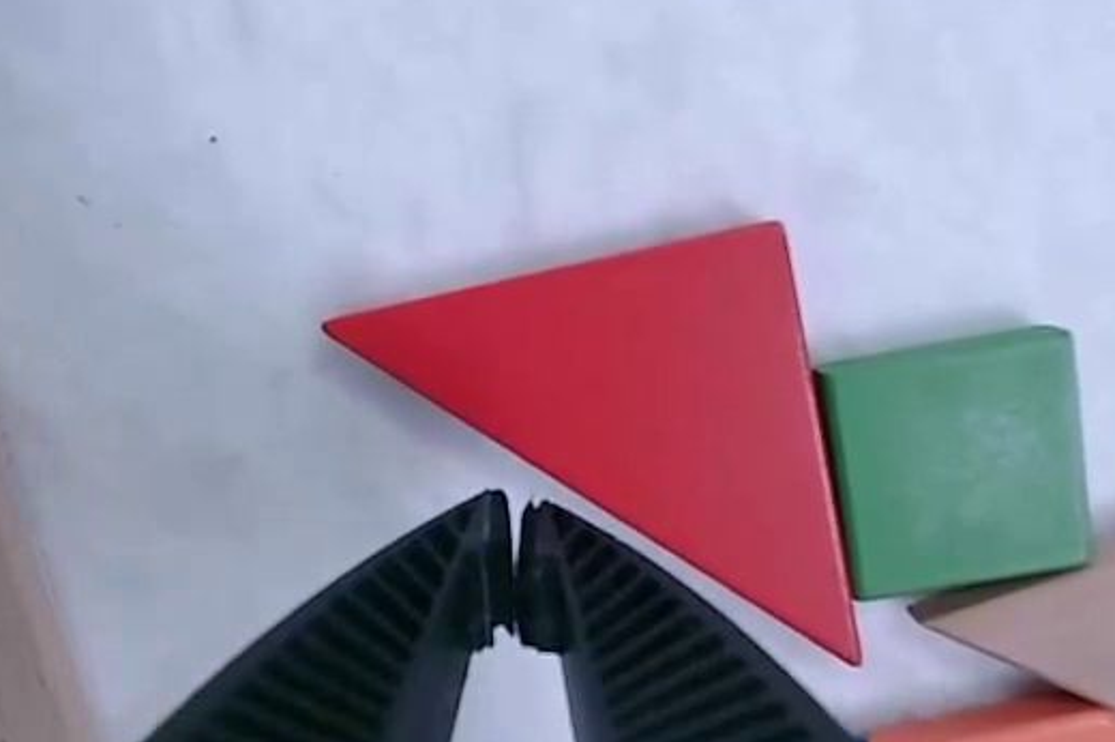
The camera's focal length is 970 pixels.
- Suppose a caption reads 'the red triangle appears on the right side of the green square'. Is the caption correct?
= no
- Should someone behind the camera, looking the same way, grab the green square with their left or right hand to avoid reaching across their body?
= right
